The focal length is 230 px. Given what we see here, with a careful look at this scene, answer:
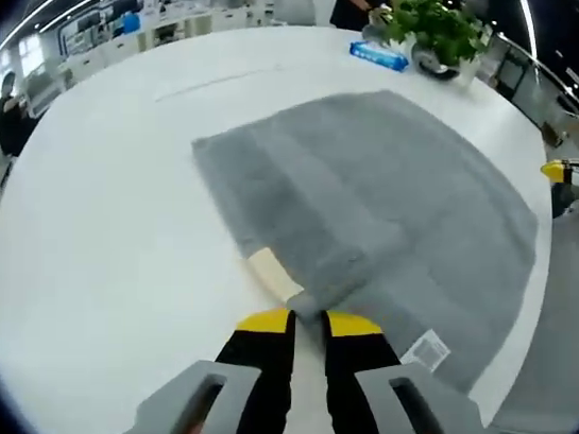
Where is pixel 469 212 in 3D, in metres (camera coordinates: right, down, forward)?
(0.196, -0.005, 0.190)

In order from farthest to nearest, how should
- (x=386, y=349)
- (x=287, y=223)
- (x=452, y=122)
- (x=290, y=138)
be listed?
(x=452, y=122) > (x=290, y=138) > (x=287, y=223) > (x=386, y=349)

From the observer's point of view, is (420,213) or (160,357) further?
(420,213)

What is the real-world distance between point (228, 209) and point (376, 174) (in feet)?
0.468

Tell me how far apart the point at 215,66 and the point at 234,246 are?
414 mm

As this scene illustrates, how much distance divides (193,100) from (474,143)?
1.600 ft

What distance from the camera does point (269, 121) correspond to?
0.826 ft

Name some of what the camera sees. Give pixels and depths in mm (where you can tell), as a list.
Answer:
- grey folded towel (380, 198): 191 mm
- round white table (104, 246)
- beige strip (269, 267): 149 mm
- white label (428, 349)

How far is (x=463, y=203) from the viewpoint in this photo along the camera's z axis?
0.197 meters

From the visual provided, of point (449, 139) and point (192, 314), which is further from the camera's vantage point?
point (449, 139)

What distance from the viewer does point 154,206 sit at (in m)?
0.175

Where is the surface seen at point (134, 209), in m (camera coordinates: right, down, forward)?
(-0.143, -0.007, 0.171)

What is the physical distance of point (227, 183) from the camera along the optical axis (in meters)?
0.193

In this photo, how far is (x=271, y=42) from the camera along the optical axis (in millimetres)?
513

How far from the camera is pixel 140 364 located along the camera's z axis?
0.340 feet

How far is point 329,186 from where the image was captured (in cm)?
19.4

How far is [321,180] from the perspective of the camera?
0.649 feet

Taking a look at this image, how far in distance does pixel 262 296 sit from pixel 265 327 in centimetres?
5.4
